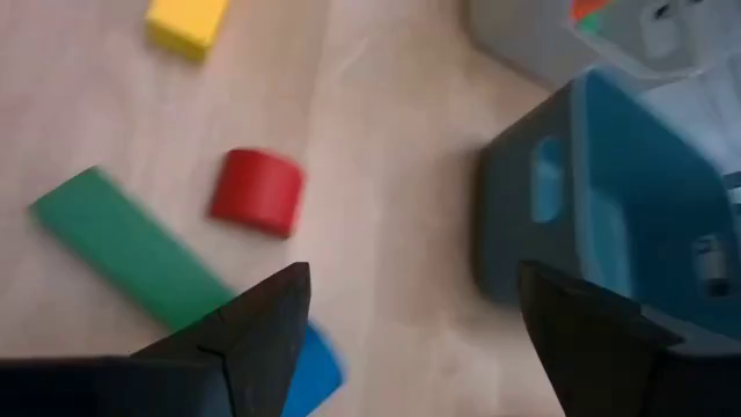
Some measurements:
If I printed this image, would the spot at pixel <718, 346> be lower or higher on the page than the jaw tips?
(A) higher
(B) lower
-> B
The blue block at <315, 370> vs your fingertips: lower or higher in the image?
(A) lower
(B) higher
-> A
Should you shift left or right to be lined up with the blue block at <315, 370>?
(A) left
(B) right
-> A
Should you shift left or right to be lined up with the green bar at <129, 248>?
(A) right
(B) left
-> B
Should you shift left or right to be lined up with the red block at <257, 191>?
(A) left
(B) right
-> A
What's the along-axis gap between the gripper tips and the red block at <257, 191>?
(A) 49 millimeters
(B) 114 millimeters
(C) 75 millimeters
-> A
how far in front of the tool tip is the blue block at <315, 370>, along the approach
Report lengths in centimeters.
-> 2.0 centimeters
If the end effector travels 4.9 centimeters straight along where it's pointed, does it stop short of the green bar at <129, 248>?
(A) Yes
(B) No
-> B
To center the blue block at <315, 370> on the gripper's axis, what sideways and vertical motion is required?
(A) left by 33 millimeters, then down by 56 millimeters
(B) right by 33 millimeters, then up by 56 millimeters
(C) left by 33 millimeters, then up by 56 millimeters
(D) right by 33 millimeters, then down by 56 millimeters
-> A
